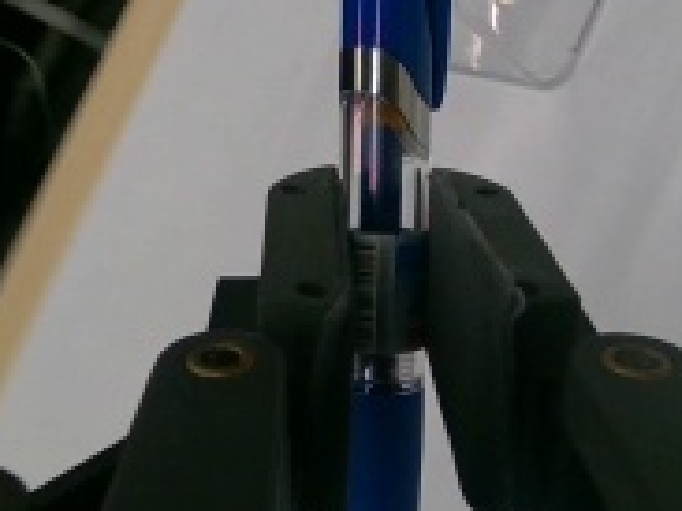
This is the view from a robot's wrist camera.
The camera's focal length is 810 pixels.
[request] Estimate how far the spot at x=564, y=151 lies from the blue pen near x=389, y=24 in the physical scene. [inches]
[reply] Just about 6.0 inches.
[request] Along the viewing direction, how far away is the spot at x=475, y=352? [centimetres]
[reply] That's 8.8 centimetres.
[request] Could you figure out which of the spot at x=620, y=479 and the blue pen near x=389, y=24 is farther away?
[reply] It's the blue pen near x=389, y=24.
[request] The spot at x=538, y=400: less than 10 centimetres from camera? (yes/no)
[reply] Yes.
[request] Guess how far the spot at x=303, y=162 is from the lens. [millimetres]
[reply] Maybe 311 millimetres.
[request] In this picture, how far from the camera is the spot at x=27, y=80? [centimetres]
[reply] Around 165.9 centimetres.
